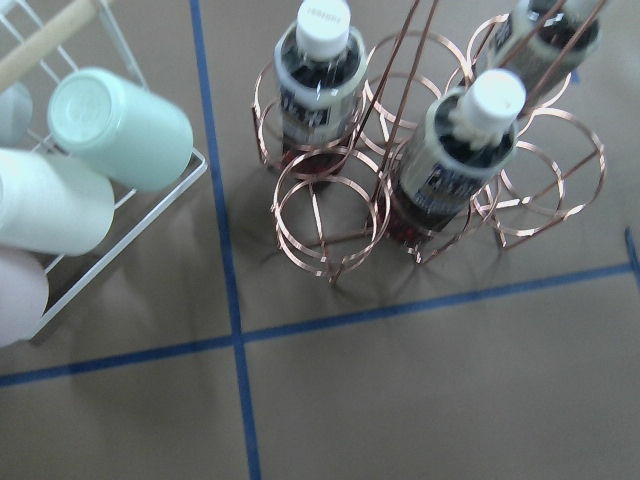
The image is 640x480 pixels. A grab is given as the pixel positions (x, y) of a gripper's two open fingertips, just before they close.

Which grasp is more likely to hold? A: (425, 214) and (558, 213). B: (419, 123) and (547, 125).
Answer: B

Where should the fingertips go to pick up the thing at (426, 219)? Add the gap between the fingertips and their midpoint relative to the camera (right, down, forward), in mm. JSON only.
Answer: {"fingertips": [[415, 115], [549, 117]], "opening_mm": 84, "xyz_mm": [100, -78, 286]}

